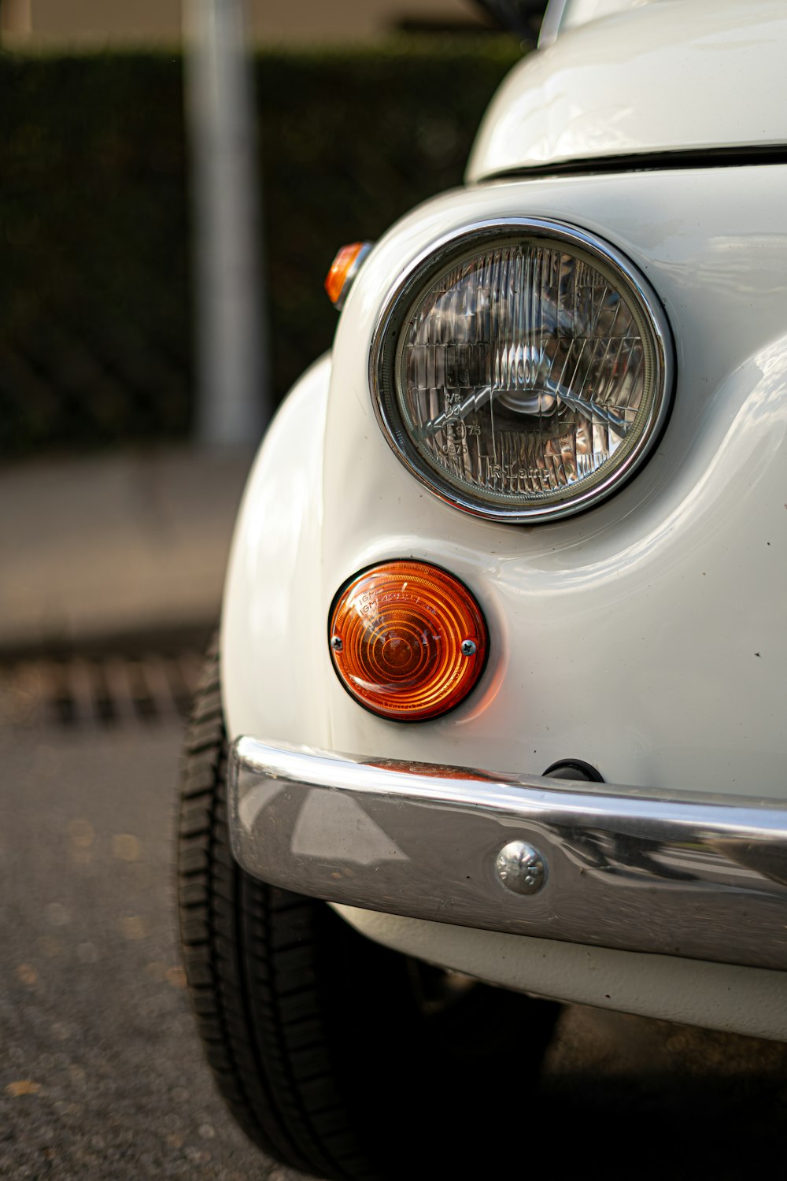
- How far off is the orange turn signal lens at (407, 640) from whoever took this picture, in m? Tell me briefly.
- The orange turn signal lens at (407, 640) appears at a camera distance of 0.995 metres.
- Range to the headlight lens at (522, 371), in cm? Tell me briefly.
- The headlight lens at (522, 371) is at a depth of 97.4 centimetres.
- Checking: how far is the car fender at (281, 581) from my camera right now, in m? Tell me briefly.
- The estimated depth of the car fender at (281, 581) from the camera is 1.109 metres.
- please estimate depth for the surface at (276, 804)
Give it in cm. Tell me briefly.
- Relative to the camera, the surface at (276, 804) sits at a depth of 99.2 centimetres.
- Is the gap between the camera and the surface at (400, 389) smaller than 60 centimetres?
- no
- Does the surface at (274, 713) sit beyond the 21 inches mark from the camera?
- yes
